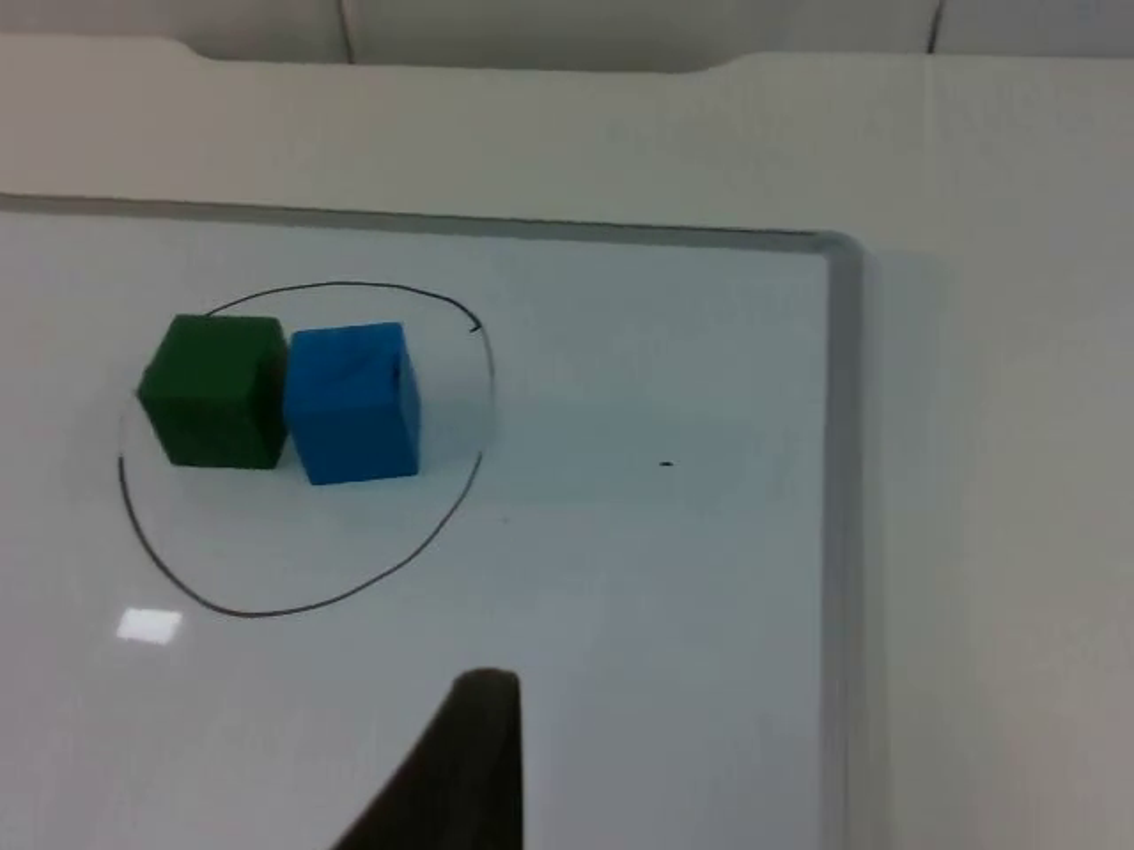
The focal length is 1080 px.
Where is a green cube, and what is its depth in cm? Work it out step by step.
Pixel: (209, 394)
Edge pixels: (211, 317), (211, 466)
Size in the image = 466 - 317 = 149 px
Actual size ~ 6.7 cm
Depth = focal length * actual size / size in the image = 1080 * 6.7 / 149 = 48.6 cm
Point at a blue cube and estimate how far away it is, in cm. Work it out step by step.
Pixel: (351, 406)
Edge pixels: (344, 328), (358, 480)
Size in the image = sqrt((358 - 344)**2 + (480 - 328)**2) = 153 px
Actual size ~ 6.7 cm
Depth = focal length * actual size / size in the image = 1080 * 6.7 / 153 = 47.3 cm
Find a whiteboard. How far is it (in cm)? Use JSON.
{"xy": [640, 556], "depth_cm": 45.1}
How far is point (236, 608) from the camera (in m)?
0.448
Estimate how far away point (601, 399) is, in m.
0.512
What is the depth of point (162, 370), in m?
0.470
